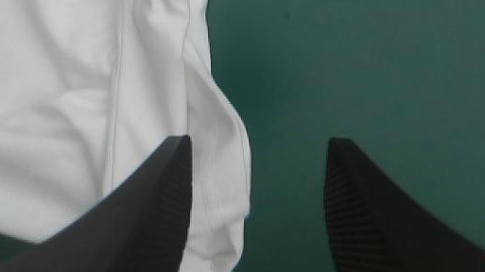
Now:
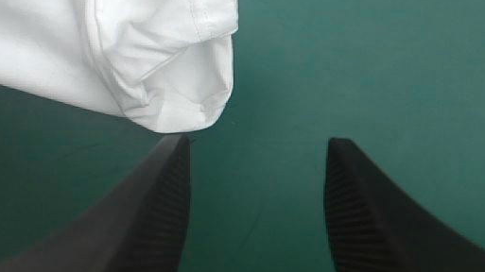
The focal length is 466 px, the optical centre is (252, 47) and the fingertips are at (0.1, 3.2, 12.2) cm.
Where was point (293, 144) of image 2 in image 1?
out of view
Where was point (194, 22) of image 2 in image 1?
[206, 214]
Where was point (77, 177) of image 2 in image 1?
out of view
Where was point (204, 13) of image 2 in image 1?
[217, 206]
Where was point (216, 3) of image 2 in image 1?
[228, 197]
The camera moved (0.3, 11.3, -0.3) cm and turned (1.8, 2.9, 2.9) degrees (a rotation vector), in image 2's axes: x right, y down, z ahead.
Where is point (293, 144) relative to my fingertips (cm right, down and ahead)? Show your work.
Match in image 1: out of view, so can't triangulate
Estimated depth ≈ 28.3 cm
Right of the camera = (x - centre x) · depth / focal length = (293 - 252) · 28.3 / 466 = 2.5 cm
Down from the camera = (y - centre y) · depth / focal length = (144 - 47) · 28.3 / 466 = 5.9 cm
From the fingertips = (right, down, depth) - fingertips = (2.5, 5.9, 28.3) - (0.1, 3.2, 12.2) = (2.4, 2.7, 16.1) cm
Between the fingers? no
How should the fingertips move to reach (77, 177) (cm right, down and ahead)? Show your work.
Match in image 1: out of view, so can't triangulate
Estimated depth ≈ 27.1 cm
Right of the camera = (x - centre x) · depth / focal length = (77 - 252) · 27.1 / 466 = -10.2 cm
Down from the camera = (y - centre y) · depth / focal length = (177 - 47) · 27.1 / 466 = 7.6 cm
From the fingertips = (right, down, depth) - fingertips = (-10.2, 7.6, 27.1) - (0.1, 3.2, 12.2) = (-10.3, 4.4, 14.9) cm
Between the fingers? no
